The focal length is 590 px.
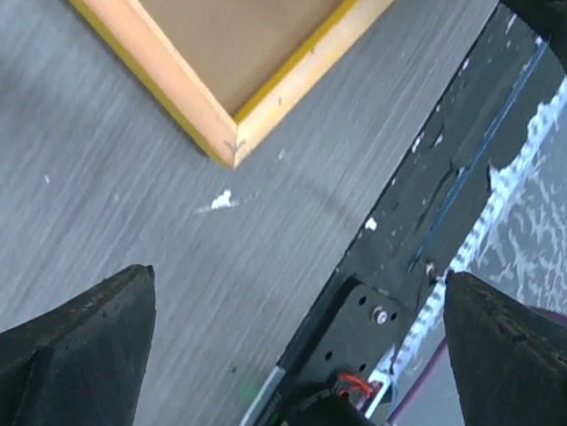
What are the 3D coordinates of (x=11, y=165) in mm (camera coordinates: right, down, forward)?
(-101, -18, 221)

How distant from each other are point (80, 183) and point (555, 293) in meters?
0.483

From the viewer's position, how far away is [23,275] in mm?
240

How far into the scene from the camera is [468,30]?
0.345 meters

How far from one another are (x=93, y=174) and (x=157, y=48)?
0.189ft

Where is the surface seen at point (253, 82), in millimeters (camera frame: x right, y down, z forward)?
(-13, -57, 258)

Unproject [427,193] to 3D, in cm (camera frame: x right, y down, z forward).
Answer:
(9.5, -1.2, 38.1)

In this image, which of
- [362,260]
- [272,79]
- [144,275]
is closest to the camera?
[144,275]

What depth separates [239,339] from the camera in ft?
1.077

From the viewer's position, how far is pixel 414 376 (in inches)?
17.57

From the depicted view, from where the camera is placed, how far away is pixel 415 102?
34.2cm

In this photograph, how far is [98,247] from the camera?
0.255 metres

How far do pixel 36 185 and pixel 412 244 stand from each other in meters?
0.245

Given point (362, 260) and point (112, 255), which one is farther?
point (362, 260)

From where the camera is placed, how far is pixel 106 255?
259 millimetres

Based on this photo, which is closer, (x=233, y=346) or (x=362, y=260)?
(x=233, y=346)

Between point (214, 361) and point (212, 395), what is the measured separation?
2.4 centimetres

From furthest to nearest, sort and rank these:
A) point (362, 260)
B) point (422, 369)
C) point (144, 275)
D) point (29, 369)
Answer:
point (422, 369)
point (362, 260)
point (144, 275)
point (29, 369)

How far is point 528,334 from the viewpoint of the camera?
97 mm

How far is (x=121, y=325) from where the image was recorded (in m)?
0.125

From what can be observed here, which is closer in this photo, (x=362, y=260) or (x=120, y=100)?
(x=120, y=100)

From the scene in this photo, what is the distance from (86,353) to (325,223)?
0.238 metres

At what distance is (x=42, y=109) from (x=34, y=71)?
14mm
